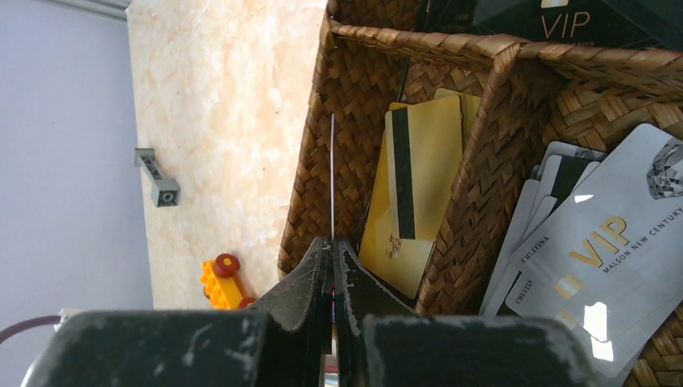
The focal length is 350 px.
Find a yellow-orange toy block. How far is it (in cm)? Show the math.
Position in the image: (221, 289)
Endpoints: (205, 292), (233, 278)
Size in the image = sqrt((233 - 205)**2 + (292 - 278)**2) = 31 px
Real size ~ 3.7 cm
Distance from the camera = focal length * real size / size in the image = 350 * 3.7 / 31 = 41.8 cm
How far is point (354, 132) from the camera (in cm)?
21.9
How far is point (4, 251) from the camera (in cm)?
56.0
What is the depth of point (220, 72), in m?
0.413
